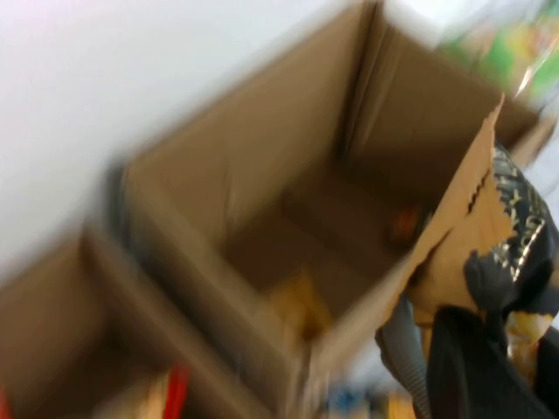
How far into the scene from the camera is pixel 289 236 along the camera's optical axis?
544 mm

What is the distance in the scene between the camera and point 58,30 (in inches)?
10.59

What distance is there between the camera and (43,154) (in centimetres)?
31.7

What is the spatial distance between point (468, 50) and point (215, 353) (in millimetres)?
522

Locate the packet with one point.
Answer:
(472, 218)

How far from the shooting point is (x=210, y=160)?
43.3cm

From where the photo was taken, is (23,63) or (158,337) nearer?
(23,63)

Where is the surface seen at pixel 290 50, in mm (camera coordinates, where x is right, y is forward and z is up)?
(11, 420, 132)

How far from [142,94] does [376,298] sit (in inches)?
7.91

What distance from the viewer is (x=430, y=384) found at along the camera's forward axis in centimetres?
11.4

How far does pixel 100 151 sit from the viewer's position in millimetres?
350

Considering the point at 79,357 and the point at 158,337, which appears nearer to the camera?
the point at 158,337

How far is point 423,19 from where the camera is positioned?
0.615 metres

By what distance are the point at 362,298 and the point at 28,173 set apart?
319 mm

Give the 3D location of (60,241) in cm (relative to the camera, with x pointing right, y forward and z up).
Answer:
(-14.9, 36.9, -1.7)

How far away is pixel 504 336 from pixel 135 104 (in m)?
0.298

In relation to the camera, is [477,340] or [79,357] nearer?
[477,340]

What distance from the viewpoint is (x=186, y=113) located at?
1.251ft
